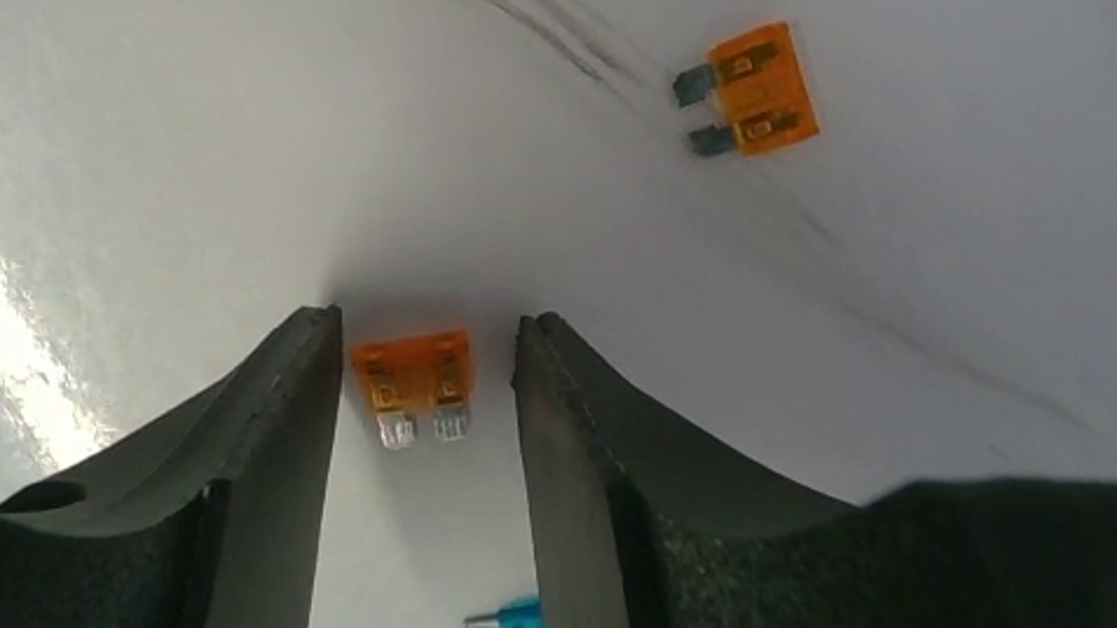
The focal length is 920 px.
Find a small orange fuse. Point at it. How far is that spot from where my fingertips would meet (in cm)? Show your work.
Where the fingertips would meet: at (409, 328), depth ≈ 14.9 cm
Small orange fuse: at (420, 376), depth ≈ 15.3 cm
Forward = object depth − fingertip depth = 15.3 − 14.9 = 0.4 cm
Right of the fingertips ≈ 0.2 cm
Down from the fingertips ≈ 0.8 cm
Total distance = √(forward² + right² + down²) = √(0.4² + 0.2² + 0.8²) = 0.9 cm
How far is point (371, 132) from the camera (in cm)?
14.6
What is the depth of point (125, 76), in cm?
14.3
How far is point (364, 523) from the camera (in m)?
0.161
